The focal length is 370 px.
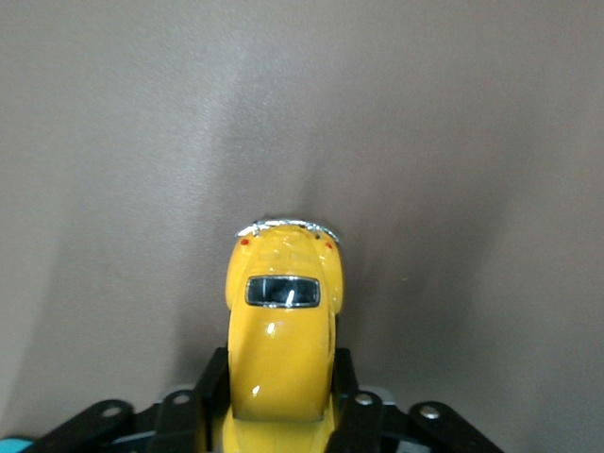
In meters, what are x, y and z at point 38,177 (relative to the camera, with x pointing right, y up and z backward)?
(-0.109, 0.022, -0.148)

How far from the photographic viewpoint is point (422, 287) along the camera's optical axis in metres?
0.16

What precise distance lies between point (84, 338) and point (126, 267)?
1.50 inches

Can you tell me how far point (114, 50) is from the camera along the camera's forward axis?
142mm

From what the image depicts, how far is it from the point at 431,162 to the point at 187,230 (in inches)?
4.19

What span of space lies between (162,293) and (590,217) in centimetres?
18.9

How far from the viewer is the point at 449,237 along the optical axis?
0.518 ft

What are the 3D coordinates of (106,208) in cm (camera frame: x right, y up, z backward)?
(-8.3, 0.9, -15.1)

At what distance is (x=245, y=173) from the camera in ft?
0.49

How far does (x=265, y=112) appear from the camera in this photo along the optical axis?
0.484 ft

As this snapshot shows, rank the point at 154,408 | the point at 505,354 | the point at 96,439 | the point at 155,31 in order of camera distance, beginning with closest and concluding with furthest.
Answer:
the point at 96,439 < the point at 154,408 < the point at 155,31 < the point at 505,354

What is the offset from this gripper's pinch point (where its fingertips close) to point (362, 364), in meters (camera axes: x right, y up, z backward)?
(0.037, 0.001, -0.001)

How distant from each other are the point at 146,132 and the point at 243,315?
0.08 meters

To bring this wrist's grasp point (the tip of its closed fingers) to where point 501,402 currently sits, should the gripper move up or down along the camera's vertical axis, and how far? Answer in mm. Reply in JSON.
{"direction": "down", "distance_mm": 19}

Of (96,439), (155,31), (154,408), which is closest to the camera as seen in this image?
(96,439)

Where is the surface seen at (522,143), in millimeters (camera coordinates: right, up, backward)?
(92, 37, -153)

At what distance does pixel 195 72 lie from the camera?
0.14m

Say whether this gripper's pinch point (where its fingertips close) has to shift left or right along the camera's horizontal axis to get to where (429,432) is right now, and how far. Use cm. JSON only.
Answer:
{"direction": "right", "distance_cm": 4.5}

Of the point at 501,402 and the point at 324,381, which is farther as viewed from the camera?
the point at 501,402

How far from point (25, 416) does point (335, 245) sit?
15.9cm

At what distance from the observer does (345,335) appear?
0.16 meters

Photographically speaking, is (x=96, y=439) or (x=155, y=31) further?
(x=155, y=31)

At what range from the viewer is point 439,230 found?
0.516 feet

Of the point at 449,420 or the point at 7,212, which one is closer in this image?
the point at 449,420

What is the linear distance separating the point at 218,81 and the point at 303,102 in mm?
35

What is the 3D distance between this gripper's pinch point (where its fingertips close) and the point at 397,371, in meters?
0.05

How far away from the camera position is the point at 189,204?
0.15 metres
